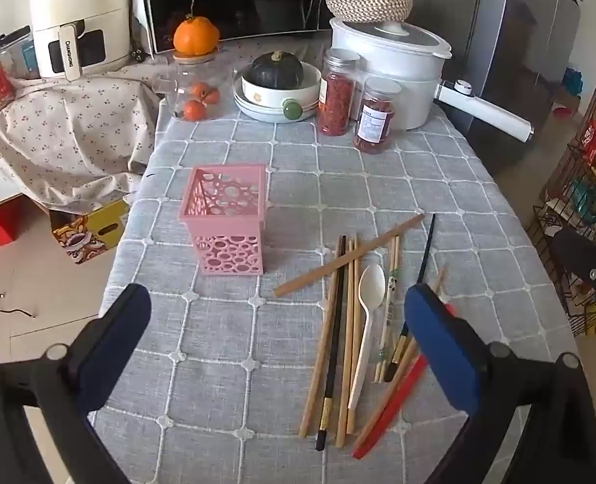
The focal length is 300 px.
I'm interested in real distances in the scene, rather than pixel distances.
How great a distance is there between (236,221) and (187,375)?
157mm

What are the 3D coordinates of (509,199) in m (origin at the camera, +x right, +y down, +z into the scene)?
(0.774, -0.125, 0.900)

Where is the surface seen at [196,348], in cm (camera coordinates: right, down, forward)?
(-9.8, 10.8, 27.6)

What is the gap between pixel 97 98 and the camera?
45.9cm

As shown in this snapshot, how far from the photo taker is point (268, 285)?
1.081 feet

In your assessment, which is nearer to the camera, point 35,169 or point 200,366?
point 200,366

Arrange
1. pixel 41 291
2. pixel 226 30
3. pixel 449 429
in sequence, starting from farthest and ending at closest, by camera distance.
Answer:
1. pixel 41 291
2. pixel 226 30
3. pixel 449 429

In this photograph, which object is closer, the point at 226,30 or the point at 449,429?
the point at 449,429

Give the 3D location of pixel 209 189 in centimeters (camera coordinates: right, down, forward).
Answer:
(-9.6, -5.6, 31.6)

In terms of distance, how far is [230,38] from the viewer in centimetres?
51.7

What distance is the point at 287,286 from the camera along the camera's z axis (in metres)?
0.32

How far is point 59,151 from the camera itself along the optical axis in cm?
47.6

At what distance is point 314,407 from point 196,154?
398mm

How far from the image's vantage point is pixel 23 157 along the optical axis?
17.19 inches

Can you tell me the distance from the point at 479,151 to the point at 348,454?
830mm

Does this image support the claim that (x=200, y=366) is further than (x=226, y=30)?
No

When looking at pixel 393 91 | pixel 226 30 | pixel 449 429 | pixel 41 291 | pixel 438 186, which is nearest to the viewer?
pixel 449 429

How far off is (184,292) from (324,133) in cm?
35.8

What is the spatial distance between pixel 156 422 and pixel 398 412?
0.22m

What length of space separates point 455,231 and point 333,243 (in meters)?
0.18

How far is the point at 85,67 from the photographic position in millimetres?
429

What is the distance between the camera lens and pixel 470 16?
0.44m

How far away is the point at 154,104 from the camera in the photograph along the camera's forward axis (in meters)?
0.54
